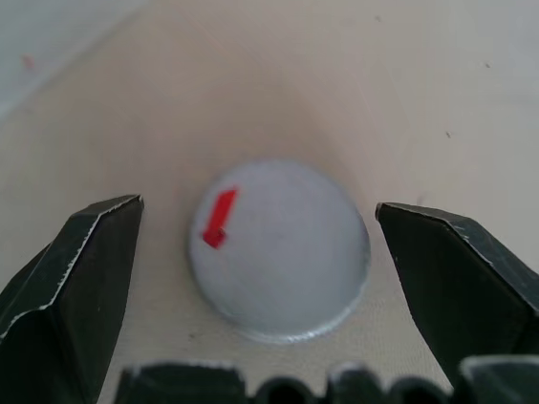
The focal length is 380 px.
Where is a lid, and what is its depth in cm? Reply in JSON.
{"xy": [280, 247], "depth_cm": 10.0}
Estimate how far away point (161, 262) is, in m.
0.101
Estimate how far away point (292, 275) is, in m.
0.097
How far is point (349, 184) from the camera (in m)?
0.118
